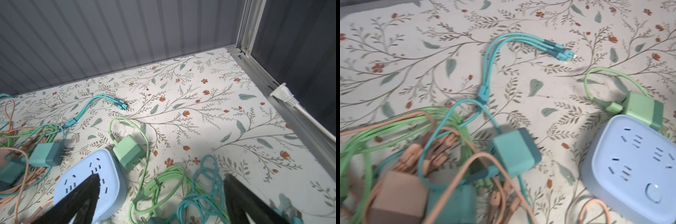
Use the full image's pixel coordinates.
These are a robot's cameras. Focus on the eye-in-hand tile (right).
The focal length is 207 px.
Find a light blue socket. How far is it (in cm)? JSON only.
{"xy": [635, 172], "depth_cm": 21.7}
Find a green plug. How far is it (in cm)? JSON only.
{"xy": [643, 110], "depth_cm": 25.7}
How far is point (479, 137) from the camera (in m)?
0.246
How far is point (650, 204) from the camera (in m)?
0.205
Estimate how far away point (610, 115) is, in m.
0.282
